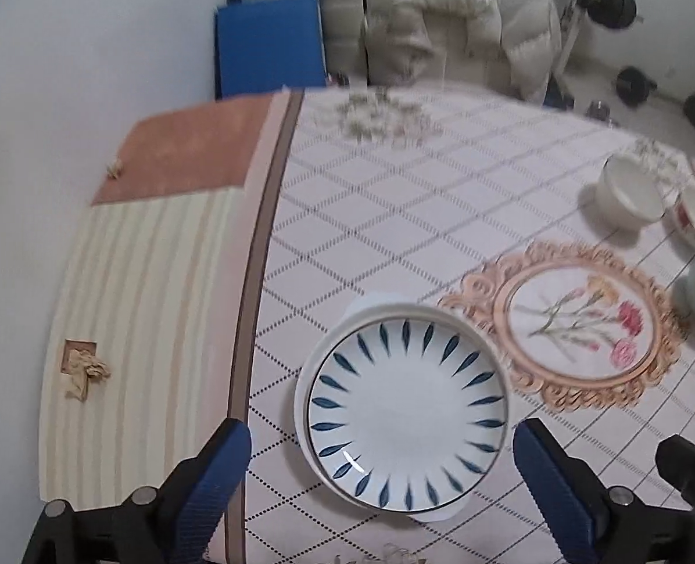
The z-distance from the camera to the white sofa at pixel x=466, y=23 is seventy-eight centimetres.
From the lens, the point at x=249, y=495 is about thirty-one centimetres away.
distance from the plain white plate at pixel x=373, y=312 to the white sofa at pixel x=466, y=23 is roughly ninety-five centimetres
